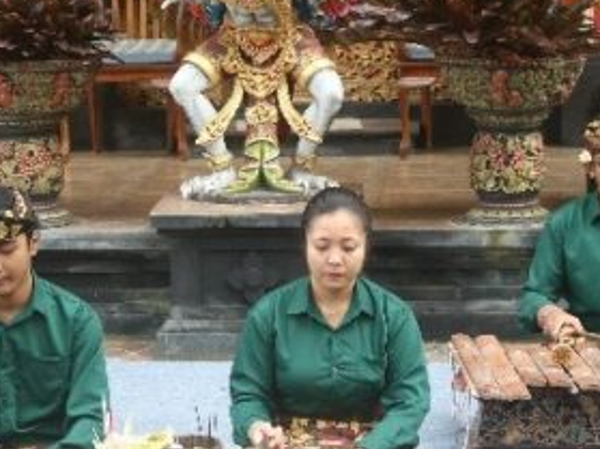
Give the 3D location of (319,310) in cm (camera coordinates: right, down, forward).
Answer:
(5, 24, 573)

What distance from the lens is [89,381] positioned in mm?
5682

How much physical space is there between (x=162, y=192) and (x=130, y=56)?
1.42 m

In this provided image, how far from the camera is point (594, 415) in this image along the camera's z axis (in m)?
6.66

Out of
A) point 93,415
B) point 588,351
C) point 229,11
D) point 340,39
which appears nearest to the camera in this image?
point 93,415

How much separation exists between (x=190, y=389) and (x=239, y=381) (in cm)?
209

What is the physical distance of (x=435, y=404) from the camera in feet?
24.7

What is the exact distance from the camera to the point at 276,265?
27.9 ft

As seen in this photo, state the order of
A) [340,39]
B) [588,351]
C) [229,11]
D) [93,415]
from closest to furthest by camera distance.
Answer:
[93,415], [588,351], [229,11], [340,39]

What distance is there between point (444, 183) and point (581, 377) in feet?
12.5

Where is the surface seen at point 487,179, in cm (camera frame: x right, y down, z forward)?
(79, -19, 866)

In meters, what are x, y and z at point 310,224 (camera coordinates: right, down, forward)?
(0.03, 0.00, 5.59)

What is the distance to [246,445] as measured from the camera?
5670 mm

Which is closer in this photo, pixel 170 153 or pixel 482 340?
pixel 482 340

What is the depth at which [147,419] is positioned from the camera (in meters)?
7.33

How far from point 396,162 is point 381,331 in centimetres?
548

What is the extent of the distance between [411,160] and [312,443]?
223 inches

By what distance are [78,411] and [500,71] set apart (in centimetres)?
336

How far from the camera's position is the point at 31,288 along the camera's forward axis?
5.70 m

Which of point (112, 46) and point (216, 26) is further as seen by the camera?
point (112, 46)

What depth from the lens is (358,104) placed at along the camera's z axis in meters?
12.0

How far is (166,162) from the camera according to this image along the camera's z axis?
37.6 feet

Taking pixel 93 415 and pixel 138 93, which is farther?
pixel 138 93
